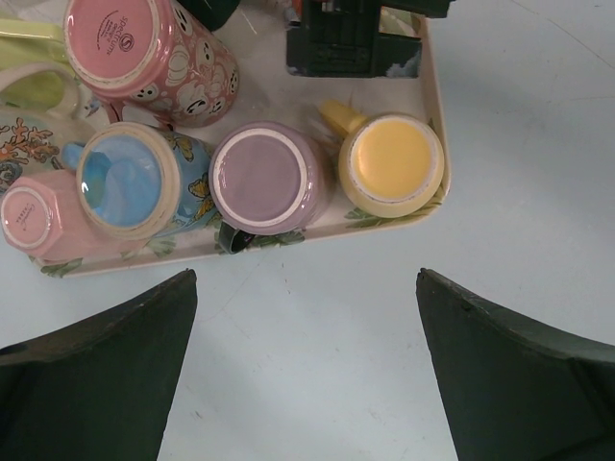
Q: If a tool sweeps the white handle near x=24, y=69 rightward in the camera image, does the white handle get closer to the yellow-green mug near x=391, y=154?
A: Yes.
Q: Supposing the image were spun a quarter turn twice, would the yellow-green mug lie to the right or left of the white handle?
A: Left.
